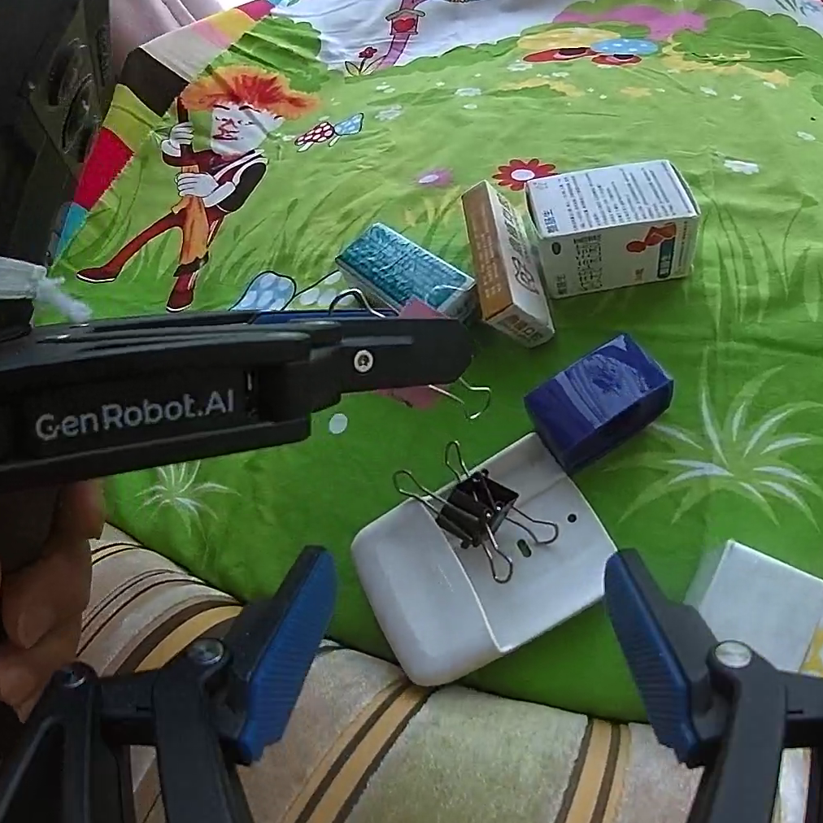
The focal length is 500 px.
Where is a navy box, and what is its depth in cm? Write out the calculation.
Position in the image: (598, 401)
Edge pixels: (575, 362), (626, 439)
Size in pixels = sqrt((626 - 575)**2 + (439 - 362)**2) = 92 px
Physical size ~ 3.4 cm
Depth = focal length * physical size / size in pixels = 500 * 3.4 / 92 = 18.5 cm
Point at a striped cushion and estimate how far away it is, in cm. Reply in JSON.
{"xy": [466, 792], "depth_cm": 10.9}
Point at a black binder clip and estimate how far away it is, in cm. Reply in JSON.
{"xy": [485, 513], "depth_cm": 16.2}
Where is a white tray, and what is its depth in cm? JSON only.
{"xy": [458, 621], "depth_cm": 14.9}
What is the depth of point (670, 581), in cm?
16.1
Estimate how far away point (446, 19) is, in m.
0.388
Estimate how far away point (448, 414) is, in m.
0.210
